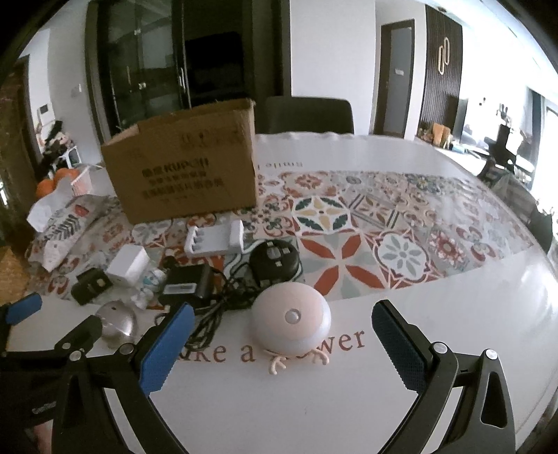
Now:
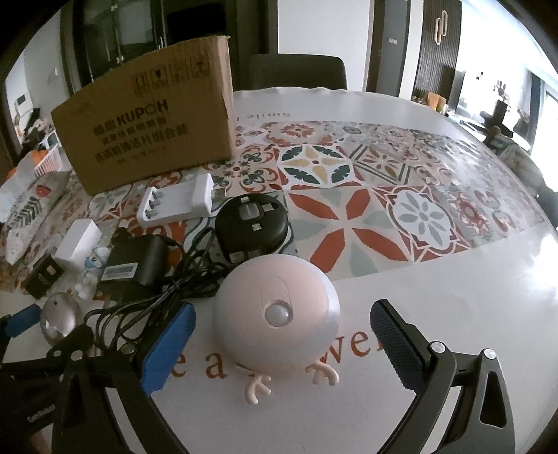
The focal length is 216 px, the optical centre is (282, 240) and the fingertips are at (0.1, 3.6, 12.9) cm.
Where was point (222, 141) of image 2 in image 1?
[250, 194]
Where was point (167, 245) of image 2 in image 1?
[213, 272]
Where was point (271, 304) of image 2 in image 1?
[288, 310]
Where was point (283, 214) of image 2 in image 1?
[296, 255]
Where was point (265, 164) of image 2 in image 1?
[282, 213]
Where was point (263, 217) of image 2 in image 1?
[282, 257]
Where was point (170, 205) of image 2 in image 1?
[210, 243]
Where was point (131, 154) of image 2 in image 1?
[174, 196]
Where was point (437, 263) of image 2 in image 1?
[410, 289]
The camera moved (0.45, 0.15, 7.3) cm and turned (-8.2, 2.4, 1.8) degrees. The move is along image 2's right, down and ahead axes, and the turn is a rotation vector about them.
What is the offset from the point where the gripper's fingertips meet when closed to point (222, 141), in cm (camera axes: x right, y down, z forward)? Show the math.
Match in image 1: (250, 194)
Lens distortion: too large to triangulate
Estimated depth ~ 20.8 cm
Right of the camera ~ -6.5 cm
Down from the camera ~ -10.7 cm
From the fingertips = (right, down, depth) - fingertips = (-6.5, -10.7, 20.8) - (0.1, 3.6, 12.9) = (-6.6, -14.3, 7.9) cm
Between the fingers? no
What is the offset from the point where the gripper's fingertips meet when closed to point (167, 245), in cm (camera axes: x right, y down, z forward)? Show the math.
Match in image 1: (213, 272)
Lens distortion: too large to triangulate
Estimated depth ~ 14.5 cm
Right of the camera ~ -8.6 cm
Down from the camera ~ 0.4 cm
From the fingertips = (right, down, depth) - fingertips = (-8.6, 0.4, 14.5) - (0.1, 3.6, 12.9) = (-8.7, -3.2, 1.6) cm
Between the fingers? no
